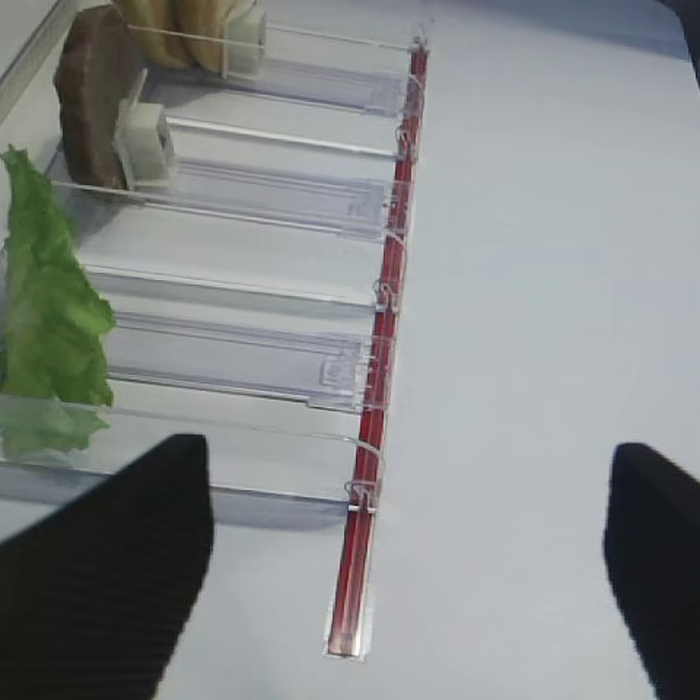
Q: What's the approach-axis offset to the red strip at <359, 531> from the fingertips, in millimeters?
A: approx. 135 millimeters
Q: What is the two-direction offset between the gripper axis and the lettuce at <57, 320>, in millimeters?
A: left 125 millimeters and down 21 millimeters
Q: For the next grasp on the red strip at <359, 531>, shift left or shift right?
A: left
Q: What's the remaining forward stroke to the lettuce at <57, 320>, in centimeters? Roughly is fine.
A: approx. 13 centimeters
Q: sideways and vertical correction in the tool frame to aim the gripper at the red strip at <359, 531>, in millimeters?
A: left 23 millimeters and down 116 millimeters
